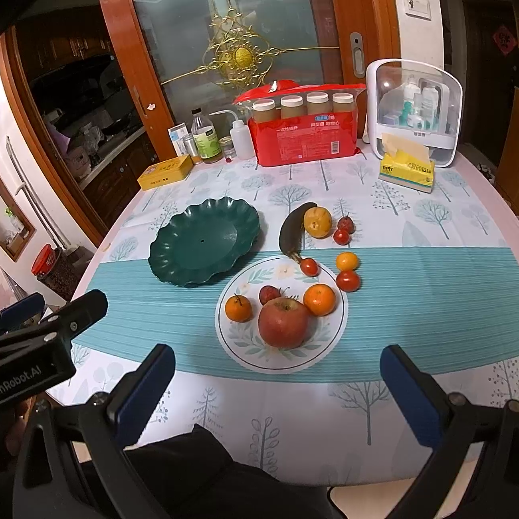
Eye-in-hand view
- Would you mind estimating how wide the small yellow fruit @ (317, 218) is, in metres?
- about 0.050 m
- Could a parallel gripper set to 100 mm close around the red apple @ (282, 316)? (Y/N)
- Y
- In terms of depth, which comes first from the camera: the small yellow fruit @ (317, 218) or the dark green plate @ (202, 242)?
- the small yellow fruit
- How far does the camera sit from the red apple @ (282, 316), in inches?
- about 11.8 in
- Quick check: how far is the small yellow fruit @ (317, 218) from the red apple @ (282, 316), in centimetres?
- about 19.5 cm
